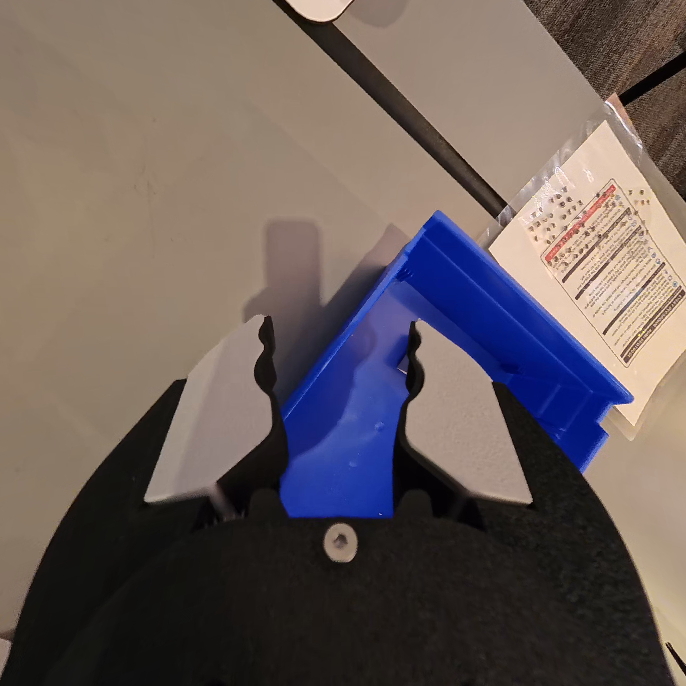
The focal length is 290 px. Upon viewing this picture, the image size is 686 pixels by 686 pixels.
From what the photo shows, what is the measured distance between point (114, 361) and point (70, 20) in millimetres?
263

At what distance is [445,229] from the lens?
0.184 m

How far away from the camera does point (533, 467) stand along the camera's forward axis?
6.5cm

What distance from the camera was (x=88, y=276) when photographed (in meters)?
0.237

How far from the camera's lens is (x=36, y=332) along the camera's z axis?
9.18 inches

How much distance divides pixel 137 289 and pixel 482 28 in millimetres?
406

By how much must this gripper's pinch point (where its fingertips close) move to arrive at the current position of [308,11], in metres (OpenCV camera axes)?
(-0.029, -0.273, 0.103)

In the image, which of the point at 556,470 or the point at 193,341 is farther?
the point at 193,341

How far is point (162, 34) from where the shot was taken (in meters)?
0.231

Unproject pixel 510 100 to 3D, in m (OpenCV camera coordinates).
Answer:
(0.169, -0.245, 0.291)

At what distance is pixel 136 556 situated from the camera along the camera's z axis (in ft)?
0.163

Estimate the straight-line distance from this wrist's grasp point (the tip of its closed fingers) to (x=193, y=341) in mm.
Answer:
175

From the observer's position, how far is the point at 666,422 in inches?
14.48

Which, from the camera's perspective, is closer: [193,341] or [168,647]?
[168,647]

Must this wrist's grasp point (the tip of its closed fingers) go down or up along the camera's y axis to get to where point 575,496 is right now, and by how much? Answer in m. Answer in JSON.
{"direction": "down", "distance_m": 0.042}

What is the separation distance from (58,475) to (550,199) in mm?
539

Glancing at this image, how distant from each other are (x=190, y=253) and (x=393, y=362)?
0.210 m

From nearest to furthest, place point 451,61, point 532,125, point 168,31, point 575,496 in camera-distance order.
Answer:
point 575,496 < point 168,31 < point 451,61 < point 532,125

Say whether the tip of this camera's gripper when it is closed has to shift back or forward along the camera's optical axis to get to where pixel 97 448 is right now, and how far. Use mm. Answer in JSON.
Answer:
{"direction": "forward", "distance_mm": 106}

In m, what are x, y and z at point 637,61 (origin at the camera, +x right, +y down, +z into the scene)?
(1.156, -1.104, 1.131)

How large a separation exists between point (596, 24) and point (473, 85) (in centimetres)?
149.4

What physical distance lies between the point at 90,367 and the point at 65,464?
86 millimetres

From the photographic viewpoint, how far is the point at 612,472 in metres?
0.355

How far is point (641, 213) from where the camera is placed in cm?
33.0

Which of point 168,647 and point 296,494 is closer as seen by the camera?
point 168,647

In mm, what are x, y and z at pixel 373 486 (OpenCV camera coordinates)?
(31, 148, 297)

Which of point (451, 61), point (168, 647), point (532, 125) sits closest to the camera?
point (168, 647)
